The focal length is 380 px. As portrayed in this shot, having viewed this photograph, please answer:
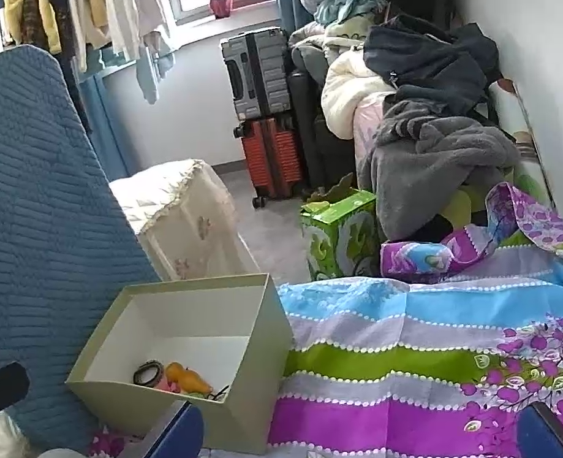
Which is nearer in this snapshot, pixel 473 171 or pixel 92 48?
pixel 473 171

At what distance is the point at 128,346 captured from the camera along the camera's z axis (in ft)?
1.643

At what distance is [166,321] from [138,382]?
0.100m

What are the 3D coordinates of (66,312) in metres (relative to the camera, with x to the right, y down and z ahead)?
(-0.286, 0.092, 0.427)

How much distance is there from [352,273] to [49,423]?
0.794m

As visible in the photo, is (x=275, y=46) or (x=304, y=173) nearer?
(x=275, y=46)

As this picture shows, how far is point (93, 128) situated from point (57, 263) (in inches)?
85.42

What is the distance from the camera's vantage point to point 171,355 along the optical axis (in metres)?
0.522

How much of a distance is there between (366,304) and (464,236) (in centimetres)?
33.8

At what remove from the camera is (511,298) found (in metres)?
0.440

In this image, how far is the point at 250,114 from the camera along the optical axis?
1654 millimetres

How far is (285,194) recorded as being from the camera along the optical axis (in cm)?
184.1

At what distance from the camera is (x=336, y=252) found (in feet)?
2.991

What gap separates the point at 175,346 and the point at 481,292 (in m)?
0.457

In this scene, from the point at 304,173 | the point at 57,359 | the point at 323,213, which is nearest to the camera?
the point at 57,359

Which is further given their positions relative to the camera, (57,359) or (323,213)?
(323,213)

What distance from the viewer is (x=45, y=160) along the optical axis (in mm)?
438

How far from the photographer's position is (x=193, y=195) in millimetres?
861

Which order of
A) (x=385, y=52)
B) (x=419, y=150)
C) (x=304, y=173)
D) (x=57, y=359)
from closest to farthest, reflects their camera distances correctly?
(x=57, y=359) → (x=419, y=150) → (x=385, y=52) → (x=304, y=173)

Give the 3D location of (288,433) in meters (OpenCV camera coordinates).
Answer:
(0.001, 0.215, 0.359)

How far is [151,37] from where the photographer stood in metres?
1.410

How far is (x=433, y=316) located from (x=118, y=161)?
2.430 meters

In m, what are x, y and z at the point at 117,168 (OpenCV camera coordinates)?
(-1.128, -0.442, 2.402)
